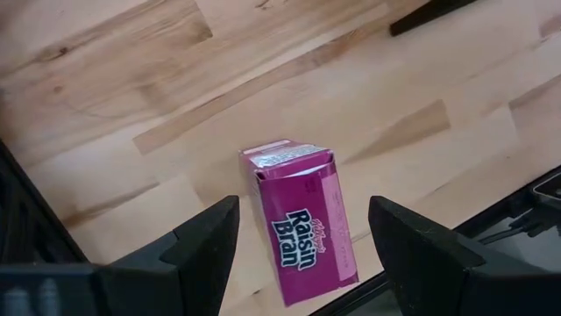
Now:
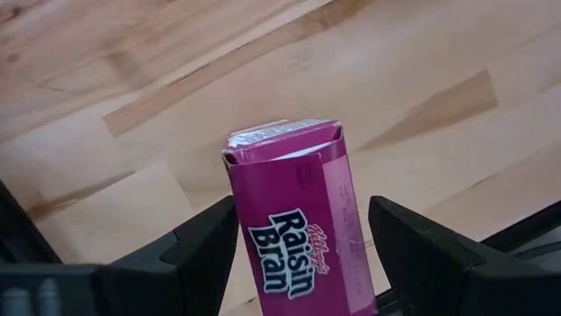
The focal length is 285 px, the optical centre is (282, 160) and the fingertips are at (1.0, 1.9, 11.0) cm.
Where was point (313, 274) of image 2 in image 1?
[315, 253]
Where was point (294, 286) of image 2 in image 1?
[303, 261]
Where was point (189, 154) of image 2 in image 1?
[206, 167]
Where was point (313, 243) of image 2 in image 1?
[315, 231]
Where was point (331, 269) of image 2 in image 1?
[327, 249]
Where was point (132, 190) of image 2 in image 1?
[156, 199]
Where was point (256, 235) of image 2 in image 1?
[277, 227]
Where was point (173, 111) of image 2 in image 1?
[193, 133]
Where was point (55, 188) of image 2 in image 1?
[87, 200]
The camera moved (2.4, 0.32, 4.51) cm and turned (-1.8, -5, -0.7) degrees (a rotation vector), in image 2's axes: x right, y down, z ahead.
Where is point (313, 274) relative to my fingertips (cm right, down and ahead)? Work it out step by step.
Same point in image 1: (315, 253)
Lens distortion: small
With the camera's turn undone = (315, 253) rotated by (1.8, 5, 0.7) degrees = (339, 245)
Shift in y = 245 - 274 = -29 px
Pixels from centre = 245 - 160 = 85 px
Depth = (focal length * move down - pixels from centre * move ahead) / shift = (285 * 0.32 - 85 * 4.51) / (-29) = (91.2 - 383.35) / (-29) = -292.15 / (-29) = 10.1 cm
Right of the camera = (x - centre x) * depth / focal length = (313 - 282) * 10.1 / 285 = 1.1 cm
Down from the camera = (y - centre y) * depth / focal length = (274 - 160) * 10.1 / 285 = 4.0 cm
From the fingertips = (right, down, depth) - fingertips = (1.1, 4.0, 10.1) - (1.0, 1.9, 11.0) = (0.1, 2.1, -0.9) cm
Is that point where the fingertips would close? maybe
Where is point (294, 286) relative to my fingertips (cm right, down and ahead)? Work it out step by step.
Same point in image 1: (303, 261)
Lens distortion: small
With the camera's turn undone = (303, 261) rotated by (1.8, 5, 0.7) degrees = (327, 252)
Shift in y = 252 - 286 = -34 px
Pixels from centre = 252 - 160 = 92 px
Depth = (focal length * move down - pixels from centre * move ahead) / shift = (285 * 0.32 - 92 * 4.51) / (-34) = (91.2 - 414.92) / (-34) = -323.72 / (-34) = 9.5 cm
Right of the camera = (x - centre x) * depth / focal length = (294 - 282) * 9.5 / 285 = 0.4 cm
Down from the camera = (y - centre y) * depth / focal length = (286 - 160) * 9.5 / 285 = 4.2 cm
From the fingertips = (right, down, depth) - fingertips = (0.4, 4.2, 9.5) - (1.0, 1.9, 11.0) = (-0.6, 2.3, -1.5) cm
Is that point where the fingertips would close? maybe
